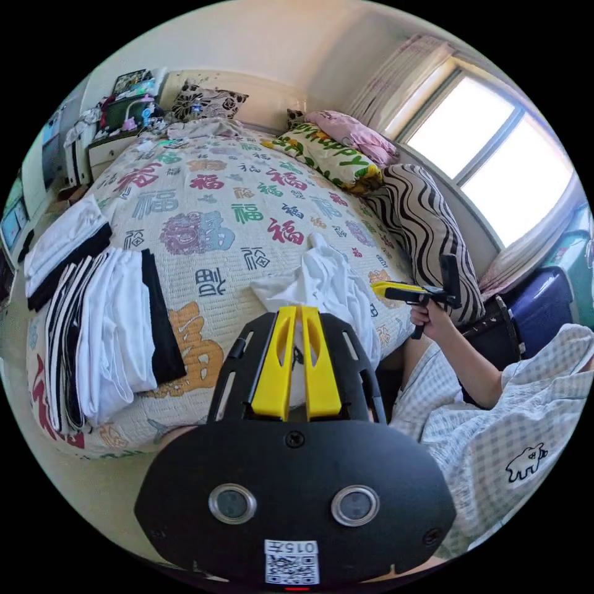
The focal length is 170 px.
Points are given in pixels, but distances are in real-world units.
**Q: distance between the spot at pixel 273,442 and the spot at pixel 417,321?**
About 36.2 cm, straight-line.

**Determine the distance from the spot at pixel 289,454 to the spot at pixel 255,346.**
Somewhere around 5.5 cm.

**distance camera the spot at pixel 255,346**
I'd estimate 8.6 cm.

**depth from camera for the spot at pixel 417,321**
Estimated at 30.8 cm.

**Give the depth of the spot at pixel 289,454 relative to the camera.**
It's about 4.1 cm away.

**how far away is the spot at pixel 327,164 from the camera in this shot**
88.1 cm from the camera.

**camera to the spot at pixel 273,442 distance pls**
Around 4.4 cm.

